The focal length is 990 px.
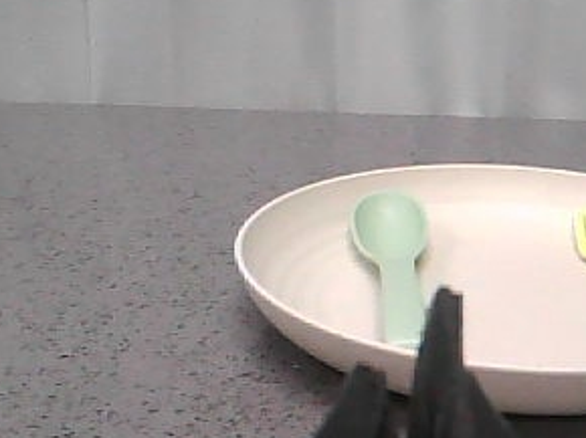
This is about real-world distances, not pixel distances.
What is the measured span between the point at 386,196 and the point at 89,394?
0.187 metres

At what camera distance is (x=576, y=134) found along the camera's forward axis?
2.299ft

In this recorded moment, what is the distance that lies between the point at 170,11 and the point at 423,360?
2.161ft

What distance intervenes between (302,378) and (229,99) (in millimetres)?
439

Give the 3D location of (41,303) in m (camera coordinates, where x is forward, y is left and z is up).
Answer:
(0.421, 0.101, -0.034)

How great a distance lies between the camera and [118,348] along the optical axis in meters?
0.382

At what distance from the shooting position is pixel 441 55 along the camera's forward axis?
0.742 m

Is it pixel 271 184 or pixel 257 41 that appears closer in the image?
pixel 271 184

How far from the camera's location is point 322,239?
1.497ft

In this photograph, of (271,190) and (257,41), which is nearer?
(271,190)

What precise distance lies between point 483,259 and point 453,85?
0.319m

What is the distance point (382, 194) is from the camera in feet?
1.579

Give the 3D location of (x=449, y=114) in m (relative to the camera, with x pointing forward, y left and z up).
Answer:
(0.756, -0.120, 0.081)

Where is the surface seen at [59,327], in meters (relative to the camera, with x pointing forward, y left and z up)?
(0.400, 0.089, -0.042)

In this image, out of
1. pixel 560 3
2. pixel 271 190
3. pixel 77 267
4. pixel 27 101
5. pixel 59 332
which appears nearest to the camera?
pixel 59 332

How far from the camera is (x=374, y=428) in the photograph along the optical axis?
0.101 metres

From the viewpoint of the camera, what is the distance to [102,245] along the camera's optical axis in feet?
1.605

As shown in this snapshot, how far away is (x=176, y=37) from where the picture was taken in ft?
2.473

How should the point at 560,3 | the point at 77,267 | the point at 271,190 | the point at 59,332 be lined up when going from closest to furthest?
the point at 59,332
the point at 77,267
the point at 271,190
the point at 560,3

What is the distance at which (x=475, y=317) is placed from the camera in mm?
398

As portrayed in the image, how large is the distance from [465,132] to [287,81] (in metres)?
0.144

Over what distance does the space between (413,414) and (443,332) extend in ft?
0.037
